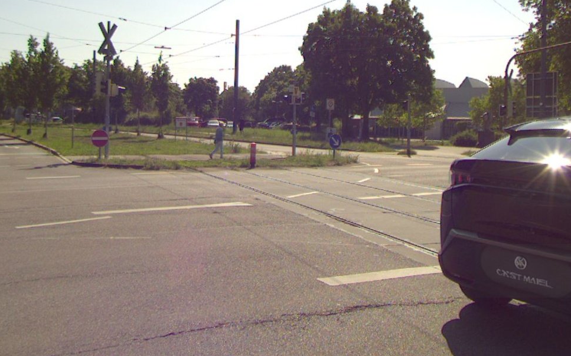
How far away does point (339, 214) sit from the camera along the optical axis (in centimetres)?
933

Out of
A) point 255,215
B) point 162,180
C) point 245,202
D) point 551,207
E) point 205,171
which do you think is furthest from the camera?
point 205,171

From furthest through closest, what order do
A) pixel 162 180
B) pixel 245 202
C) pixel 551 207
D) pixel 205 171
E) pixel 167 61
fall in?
pixel 167 61, pixel 205 171, pixel 162 180, pixel 245 202, pixel 551 207

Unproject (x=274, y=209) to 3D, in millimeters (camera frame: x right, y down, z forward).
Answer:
(-188, 474, 9346)

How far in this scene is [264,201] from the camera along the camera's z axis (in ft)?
34.4

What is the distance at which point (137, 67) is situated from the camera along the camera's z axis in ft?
163

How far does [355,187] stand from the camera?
521 inches

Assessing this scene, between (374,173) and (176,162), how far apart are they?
20.1 feet

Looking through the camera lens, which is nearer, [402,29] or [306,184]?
[306,184]

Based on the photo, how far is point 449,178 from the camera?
3.92 metres

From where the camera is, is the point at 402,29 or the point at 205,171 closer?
the point at 205,171

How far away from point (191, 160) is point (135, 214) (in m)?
11.0

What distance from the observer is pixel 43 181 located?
12518mm

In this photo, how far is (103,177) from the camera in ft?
45.8

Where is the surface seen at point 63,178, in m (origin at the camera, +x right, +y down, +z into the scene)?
(-5.20, 0.02, 13.29)

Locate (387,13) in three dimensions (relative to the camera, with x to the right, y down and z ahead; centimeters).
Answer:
(953, -1483, 5437)

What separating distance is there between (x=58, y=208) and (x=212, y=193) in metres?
3.29

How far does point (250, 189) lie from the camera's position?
12.3 metres

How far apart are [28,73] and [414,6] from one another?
116 feet

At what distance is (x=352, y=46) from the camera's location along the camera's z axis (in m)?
53.2

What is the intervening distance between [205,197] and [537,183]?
757 cm

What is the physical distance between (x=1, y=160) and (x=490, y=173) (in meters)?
18.0

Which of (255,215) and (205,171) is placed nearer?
(255,215)
